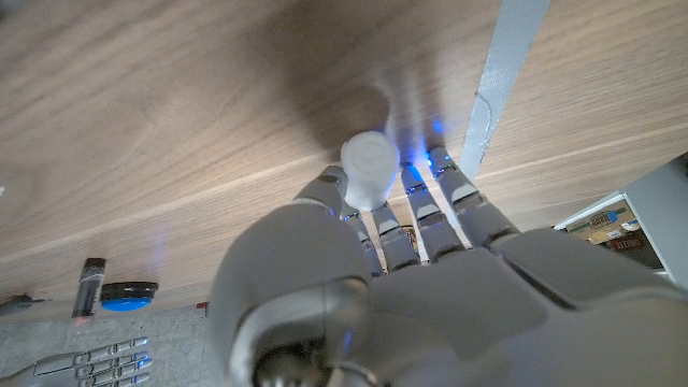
Query: Identify the one closer to the camera: the point at (x=88, y=289) or the spot at (x=486, y=74).
Result: That would be the spot at (x=486, y=74).
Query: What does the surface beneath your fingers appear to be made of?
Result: Wood or wood-look laminate
Query: If I'm looking through this camera, how far away is the spot at (x=283, y=86)?
Result: Approximately 111 millimeters.
Query: For the spot at (x=157, y=146) and the spot at (x=151, y=81), which is farther from the camera?
Result: My answer is the spot at (x=157, y=146).
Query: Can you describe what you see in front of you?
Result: My grey robotic hand is reaching over a wood-grain surface, with a small white rounded object at its fingertips. A black cylindrical object and a round black item with a blue top sit near the edge at the left, and another robotic hand is visible in the lower left corner. A strip of grey tape runs across the surface, and some boxes can be seen off to the right.
